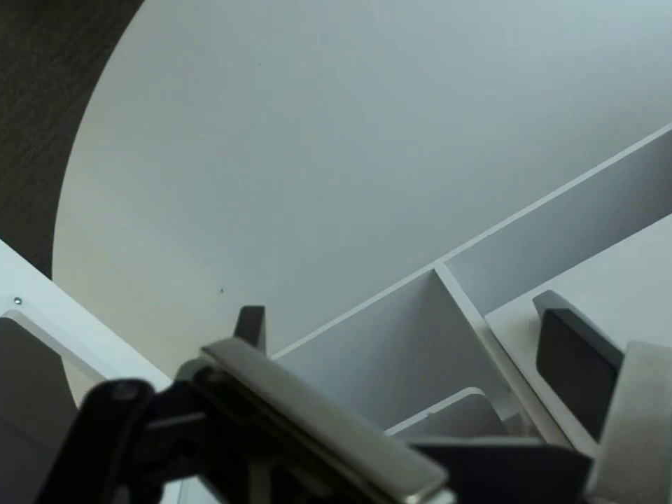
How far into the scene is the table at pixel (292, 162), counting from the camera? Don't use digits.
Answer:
eighteen inches
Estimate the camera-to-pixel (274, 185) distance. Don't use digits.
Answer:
eighteen inches
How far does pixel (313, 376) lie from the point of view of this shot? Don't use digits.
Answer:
eighteen inches
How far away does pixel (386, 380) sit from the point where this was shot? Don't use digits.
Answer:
nineteen inches
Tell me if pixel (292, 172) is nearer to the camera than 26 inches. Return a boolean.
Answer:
true
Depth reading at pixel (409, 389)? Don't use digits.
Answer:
nineteen inches
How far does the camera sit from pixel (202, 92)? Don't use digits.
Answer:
seventeen inches
